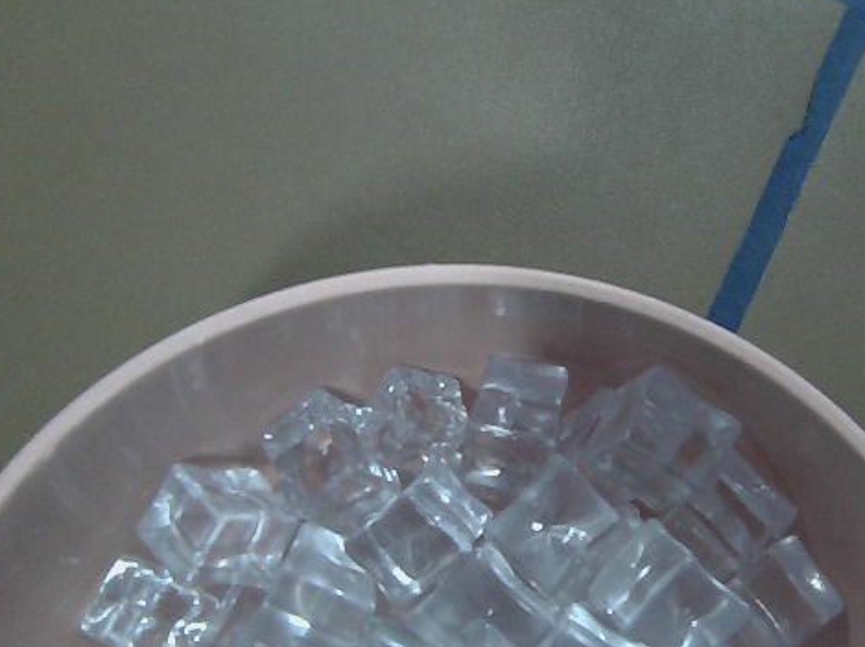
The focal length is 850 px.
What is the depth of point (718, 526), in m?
0.188
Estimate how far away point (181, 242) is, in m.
0.239
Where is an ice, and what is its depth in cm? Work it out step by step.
Position in the image: (216, 526)
Opposite edges: (141, 523), (294, 528)
Apparent size = √((294 - 141)² + (528 - 523)²) = 153 px
Real size ≈ 3.2 cm
Distance from the camera = focal length · real size / apparent size = 850 · 3.2 / 153 = 17.8 cm
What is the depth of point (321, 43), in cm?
24.0
